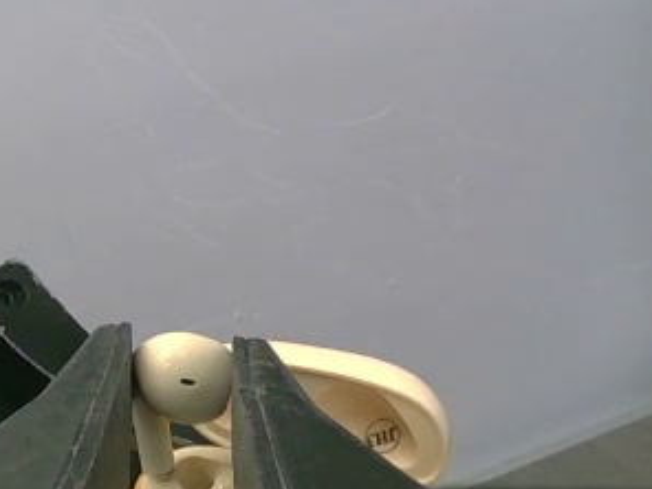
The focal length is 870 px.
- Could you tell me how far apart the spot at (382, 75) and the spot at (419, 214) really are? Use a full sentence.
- The distance from the spot at (382, 75) to the spot at (419, 214) is 0.116 metres.
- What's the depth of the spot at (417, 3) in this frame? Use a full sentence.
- The spot at (417, 3) sits 0.664 metres from the camera.
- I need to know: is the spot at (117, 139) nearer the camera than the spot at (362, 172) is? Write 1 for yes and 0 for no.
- 1
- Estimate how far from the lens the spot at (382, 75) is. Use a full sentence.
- In this image, the depth of the spot at (382, 75) is roughly 0.664 metres.
